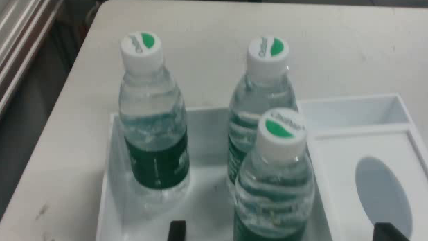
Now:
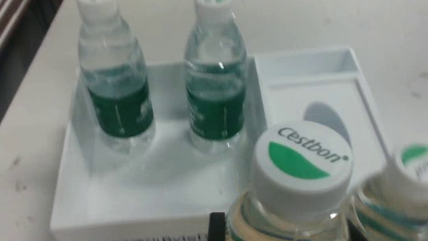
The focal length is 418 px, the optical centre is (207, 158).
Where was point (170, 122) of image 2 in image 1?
[206, 168]
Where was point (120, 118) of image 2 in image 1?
[158, 170]
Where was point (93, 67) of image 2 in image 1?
[133, 120]
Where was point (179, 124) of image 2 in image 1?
[215, 170]
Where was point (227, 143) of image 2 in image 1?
hidden
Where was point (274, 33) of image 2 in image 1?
[308, 72]
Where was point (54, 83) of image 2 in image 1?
[81, 124]
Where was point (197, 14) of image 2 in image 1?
[249, 68]
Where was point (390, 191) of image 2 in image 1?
out of view
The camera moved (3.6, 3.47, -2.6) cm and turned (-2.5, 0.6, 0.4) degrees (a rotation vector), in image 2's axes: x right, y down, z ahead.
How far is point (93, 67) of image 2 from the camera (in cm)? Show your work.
Match in image 1: (133, 120)
Lens distortion: small
With the camera's turn undone = (133, 120) rotated by (2.5, -0.6, -0.4) degrees = (128, 102)
Disparity in x = 128 − 93 = 35 px
Pixels from centre = 128 − 207 = -79 px
Depth = (focal length × move right − pixels from centre × move ahead) / disparity = (418 × 3.6 − (-79) × (-2.6)) / 35 = (1504.8 − 205.4) / 35 = 1299.4 / 35 = 37.1 cm
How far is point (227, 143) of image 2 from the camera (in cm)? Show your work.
Match in image 1: hidden, so can't triangulate
Depth by eye ≈ 45.7 cm
